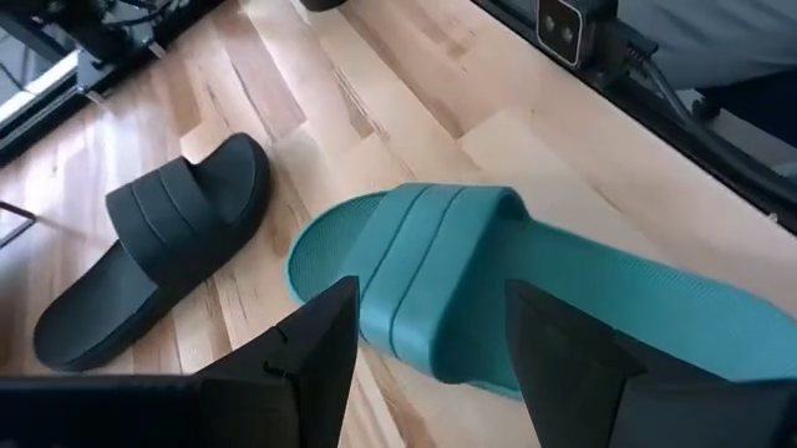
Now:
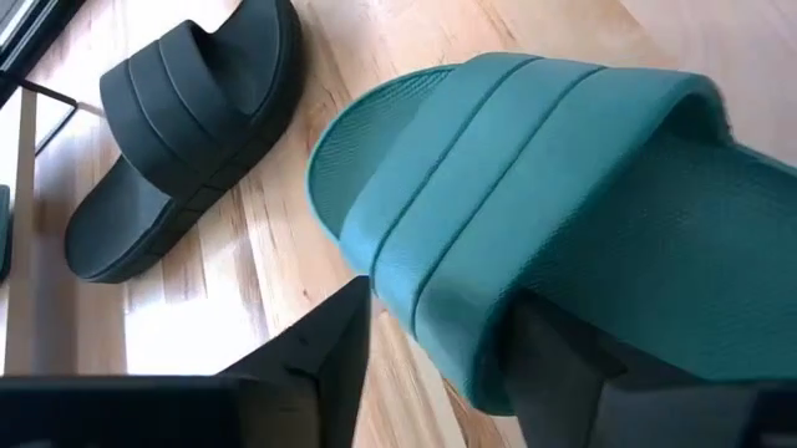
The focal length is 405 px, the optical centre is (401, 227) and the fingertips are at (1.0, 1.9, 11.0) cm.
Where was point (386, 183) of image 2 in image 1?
[355, 264]
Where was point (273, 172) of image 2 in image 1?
[244, 265]
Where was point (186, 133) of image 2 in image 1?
[182, 236]
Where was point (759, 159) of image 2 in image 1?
[547, 227]
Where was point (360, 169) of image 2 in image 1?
[330, 259]
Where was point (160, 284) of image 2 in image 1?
[129, 368]
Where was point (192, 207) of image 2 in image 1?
[174, 295]
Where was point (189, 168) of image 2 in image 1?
[180, 263]
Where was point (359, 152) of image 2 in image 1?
[328, 247]
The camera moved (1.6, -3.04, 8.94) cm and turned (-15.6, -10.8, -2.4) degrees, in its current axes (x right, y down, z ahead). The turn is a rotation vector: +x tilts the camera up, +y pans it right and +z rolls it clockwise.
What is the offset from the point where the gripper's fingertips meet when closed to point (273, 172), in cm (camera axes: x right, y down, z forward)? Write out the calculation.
Same point in image 1: (244, 265)
Lens distortion: small
Without the rotation = (244, 265) rotated by (15.6, 10.8, 2.4) degrees = (327, 150)
Disparity in x = 327 - 273 = 54 px
Pixels from centre = 327 - 401 = -74 px
Depth = (focal length × move right - pixels from centre × move ahead) / disparity = (405 × 1.6 - (-74) × 8.94) / 54 = (648 - (-661.56)) / 54 = 1309.56 / 54 = 24.3 cm
Right of the camera = (x - centre x) × depth / focal length = (273 - 401) × 24.3 / 405 = -7.7 cm
Down from the camera = (y - centre y) × depth / focal length = (172 - 227) × 24.3 / 405 = -3.3 cm
From the fingertips = (right, down, depth) - fingertips = (-7.7, -3.3, 24.3) - (1.0, 1.9, 11.0) = (-8.7, -5.2, 13.3) cm
Between the fingers? no
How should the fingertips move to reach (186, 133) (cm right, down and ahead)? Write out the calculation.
Same point in image 1: (182, 236)
Lens distortion: small
Without the rotation = (182, 236) rotated by (15.6, 10.8, 2.4) degrees = (270, 120)
Disparity in x = 270 - 186 = 84 px
Pixels from centre = 270 - 401 = -131 px
Depth = (focal length × move right - pixels from centre × move ahead) / disparity = (405 × 1.6 - (-131) × 8.94) / 84 = (648 - (-1171.14)) / 84 = 1819.14 / 84 = 21.7 cm
Right of the camera = (x - centre x) × depth / focal length = (186 - 401) × 21.7 / 405 = -11.5 cm
Down from the camera = (y - centre y) × depth / focal length = (133 - 227) × 21.7 / 405 = -5.0 cm
From the fingertips = (right, down, depth) - fingertips = (-11.5, -5.0, 21.7) - (1.0, 1.9, 11.0) = (-12.5, -6.9, 10.7) cm
Between the fingers? no
